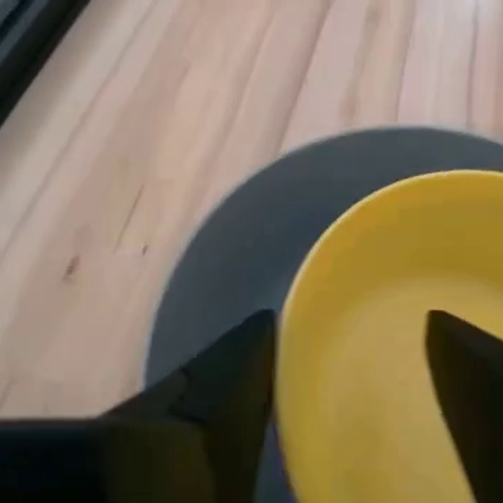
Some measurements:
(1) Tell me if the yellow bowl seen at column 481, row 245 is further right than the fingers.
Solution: Yep
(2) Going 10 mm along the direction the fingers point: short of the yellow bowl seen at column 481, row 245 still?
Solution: Yep
